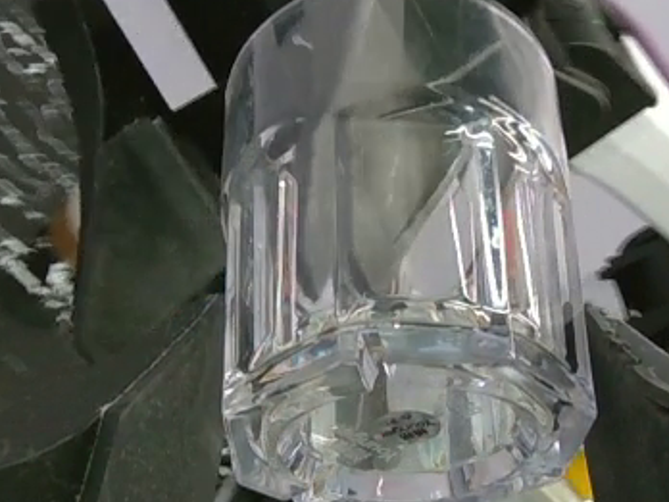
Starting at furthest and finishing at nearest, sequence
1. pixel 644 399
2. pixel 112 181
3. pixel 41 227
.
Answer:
pixel 41 227 → pixel 112 181 → pixel 644 399

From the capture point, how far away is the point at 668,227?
1.307ft

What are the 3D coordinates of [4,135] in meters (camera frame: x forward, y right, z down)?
(0.661, -0.277, -0.098)

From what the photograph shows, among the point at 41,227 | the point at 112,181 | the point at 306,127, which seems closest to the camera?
the point at 306,127

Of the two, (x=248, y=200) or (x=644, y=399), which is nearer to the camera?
(x=644, y=399)

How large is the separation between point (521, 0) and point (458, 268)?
0.623 ft

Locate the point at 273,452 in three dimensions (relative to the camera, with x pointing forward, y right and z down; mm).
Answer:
(128, -10, 33)

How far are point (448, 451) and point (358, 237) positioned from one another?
0.040m

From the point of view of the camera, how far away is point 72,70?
23.7cm

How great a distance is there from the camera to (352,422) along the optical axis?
124 millimetres

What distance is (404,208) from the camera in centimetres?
12.4

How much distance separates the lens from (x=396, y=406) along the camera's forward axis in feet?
0.398

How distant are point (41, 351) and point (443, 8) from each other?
20.02 inches

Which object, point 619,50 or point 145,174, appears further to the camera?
point 619,50

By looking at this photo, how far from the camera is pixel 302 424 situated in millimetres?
124

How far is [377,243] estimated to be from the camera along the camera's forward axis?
0.121m

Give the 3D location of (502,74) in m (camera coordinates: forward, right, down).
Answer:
(0.140, 0.032, -0.034)

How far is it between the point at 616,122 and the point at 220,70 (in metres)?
0.177

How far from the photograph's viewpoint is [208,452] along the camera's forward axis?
121mm

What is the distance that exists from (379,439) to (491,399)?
0.020 meters

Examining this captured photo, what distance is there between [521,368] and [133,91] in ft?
0.550

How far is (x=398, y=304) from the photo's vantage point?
0.377 ft

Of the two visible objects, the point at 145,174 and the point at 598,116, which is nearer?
the point at 145,174
